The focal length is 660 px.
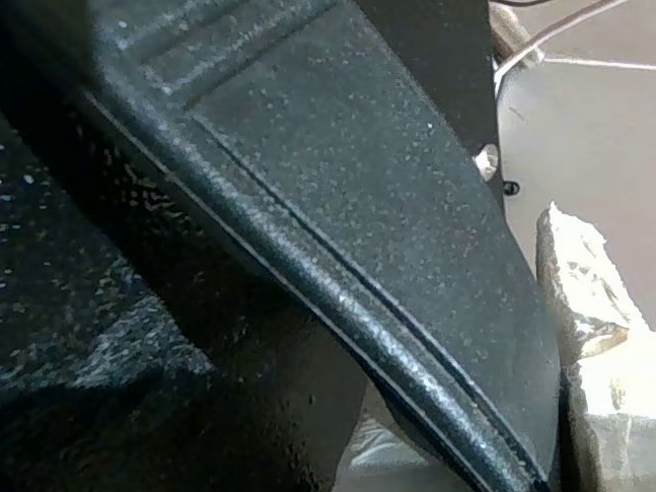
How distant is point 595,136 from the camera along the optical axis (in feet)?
2.19

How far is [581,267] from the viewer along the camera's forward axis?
0.10 m

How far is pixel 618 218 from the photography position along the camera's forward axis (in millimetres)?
634

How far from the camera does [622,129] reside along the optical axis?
0.65 meters

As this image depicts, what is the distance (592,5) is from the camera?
0.53 m

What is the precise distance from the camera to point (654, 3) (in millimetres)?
507

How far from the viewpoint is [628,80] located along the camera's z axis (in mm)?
657

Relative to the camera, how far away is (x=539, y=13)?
1.934ft
